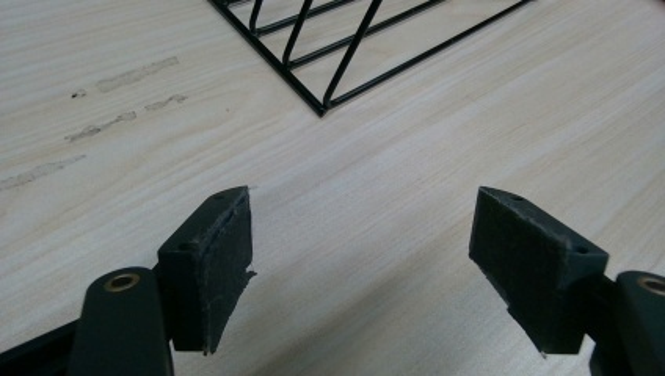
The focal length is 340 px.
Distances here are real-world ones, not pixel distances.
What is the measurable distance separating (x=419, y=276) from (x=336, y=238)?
0.116 feet

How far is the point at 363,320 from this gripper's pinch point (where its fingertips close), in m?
0.041

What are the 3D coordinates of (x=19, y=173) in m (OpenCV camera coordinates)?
(-0.127, -0.006, 0.136)

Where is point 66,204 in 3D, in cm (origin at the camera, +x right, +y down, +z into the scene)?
(-10.4, 0.6, 13.3)

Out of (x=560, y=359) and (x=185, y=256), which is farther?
(x=560, y=359)

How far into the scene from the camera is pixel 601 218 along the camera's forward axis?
153mm

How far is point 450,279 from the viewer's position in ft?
0.436

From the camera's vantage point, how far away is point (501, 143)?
16.9cm

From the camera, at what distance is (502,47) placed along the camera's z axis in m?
0.206

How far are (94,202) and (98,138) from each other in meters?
0.032

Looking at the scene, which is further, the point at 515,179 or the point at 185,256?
the point at 515,179

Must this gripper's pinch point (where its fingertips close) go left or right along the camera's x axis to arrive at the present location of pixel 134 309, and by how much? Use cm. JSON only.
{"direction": "left", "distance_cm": 4.3}

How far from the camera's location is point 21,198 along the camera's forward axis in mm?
132

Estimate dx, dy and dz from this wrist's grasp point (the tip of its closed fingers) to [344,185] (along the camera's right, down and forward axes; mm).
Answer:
(-5, -9, 35)

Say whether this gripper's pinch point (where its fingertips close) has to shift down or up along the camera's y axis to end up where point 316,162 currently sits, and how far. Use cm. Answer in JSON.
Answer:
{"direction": "up", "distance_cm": 1.9}

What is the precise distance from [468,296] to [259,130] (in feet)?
0.372

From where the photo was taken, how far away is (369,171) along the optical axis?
15.3 centimetres

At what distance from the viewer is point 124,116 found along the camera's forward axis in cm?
15.4

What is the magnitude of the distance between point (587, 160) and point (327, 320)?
5.94 inches

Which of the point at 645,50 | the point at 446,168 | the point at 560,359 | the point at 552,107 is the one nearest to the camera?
the point at 560,359

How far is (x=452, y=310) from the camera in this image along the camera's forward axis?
12.7 centimetres

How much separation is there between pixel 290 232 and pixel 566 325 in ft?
0.308

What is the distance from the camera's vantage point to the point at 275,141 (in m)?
0.156

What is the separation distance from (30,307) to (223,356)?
0.222ft

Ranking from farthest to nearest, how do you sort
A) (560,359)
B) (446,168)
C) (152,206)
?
1. (446,168)
2. (152,206)
3. (560,359)

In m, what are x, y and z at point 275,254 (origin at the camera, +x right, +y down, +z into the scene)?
(-0.022, 0.026, 0.131)
